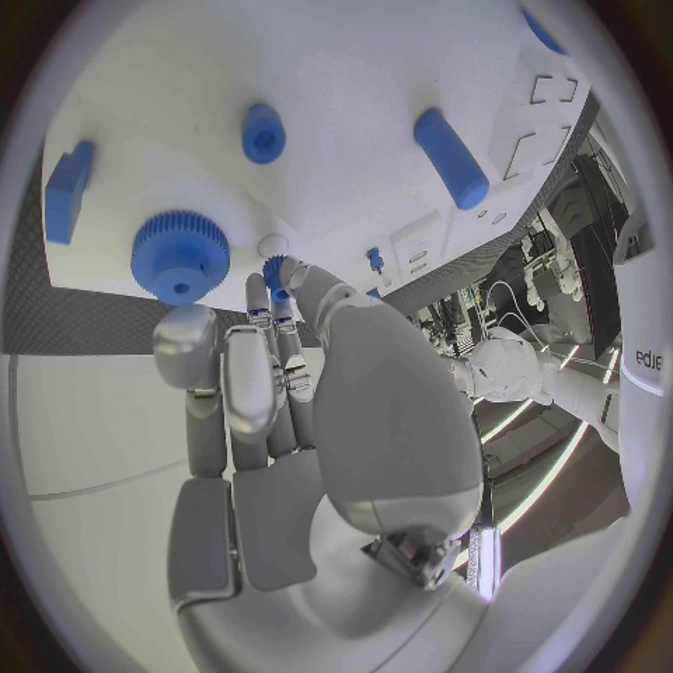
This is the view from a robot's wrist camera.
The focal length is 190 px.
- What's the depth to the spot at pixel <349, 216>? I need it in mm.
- 113 mm.
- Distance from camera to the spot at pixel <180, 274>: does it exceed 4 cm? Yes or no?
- Yes.
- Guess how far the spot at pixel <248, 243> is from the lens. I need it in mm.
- 113 mm.
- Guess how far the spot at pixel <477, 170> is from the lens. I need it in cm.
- 4.7 cm.
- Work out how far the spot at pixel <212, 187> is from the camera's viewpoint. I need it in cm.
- 6.8 cm.
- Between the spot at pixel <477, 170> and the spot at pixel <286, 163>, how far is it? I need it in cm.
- 7.7 cm.
